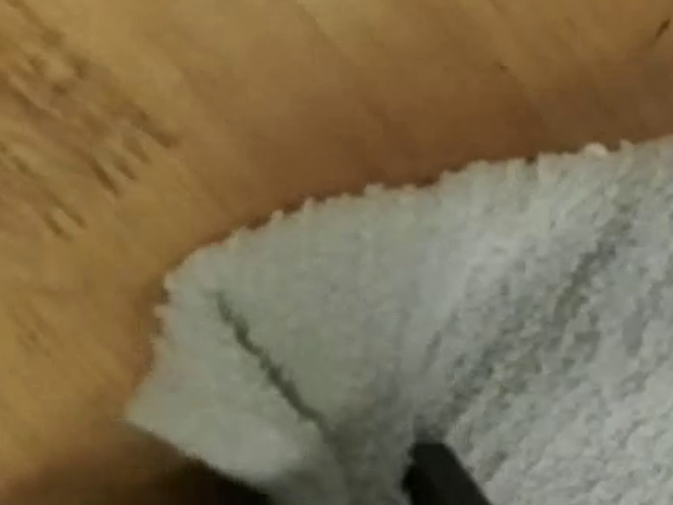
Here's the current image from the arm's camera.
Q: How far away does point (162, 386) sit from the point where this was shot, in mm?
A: 160 mm.
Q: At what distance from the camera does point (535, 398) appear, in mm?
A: 164 mm.
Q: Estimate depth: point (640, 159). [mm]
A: 168 mm.
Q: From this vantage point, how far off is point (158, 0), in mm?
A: 159 mm.
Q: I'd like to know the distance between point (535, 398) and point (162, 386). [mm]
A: 51 mm.
